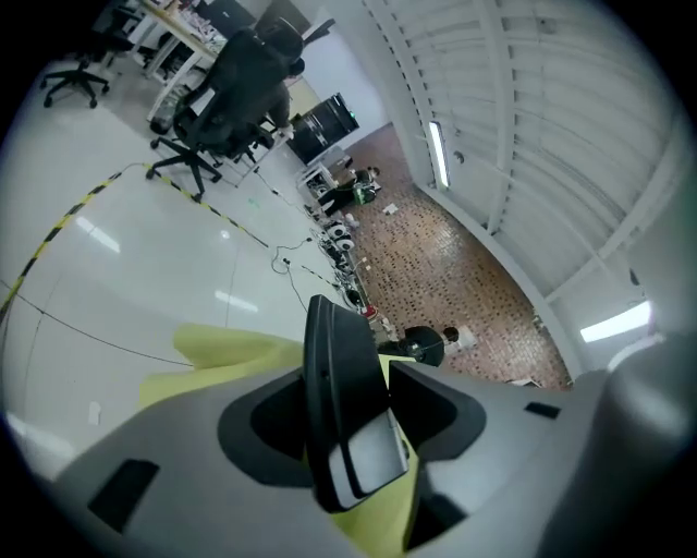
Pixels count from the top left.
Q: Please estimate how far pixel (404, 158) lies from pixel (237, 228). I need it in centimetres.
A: ~540.9 centimetres
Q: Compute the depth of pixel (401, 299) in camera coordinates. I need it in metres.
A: ~2.877 metres
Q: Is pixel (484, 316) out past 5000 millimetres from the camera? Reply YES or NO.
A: NO
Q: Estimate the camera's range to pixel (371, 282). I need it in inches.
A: ~130.3 inches
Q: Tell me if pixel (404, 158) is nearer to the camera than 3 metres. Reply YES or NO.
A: NO
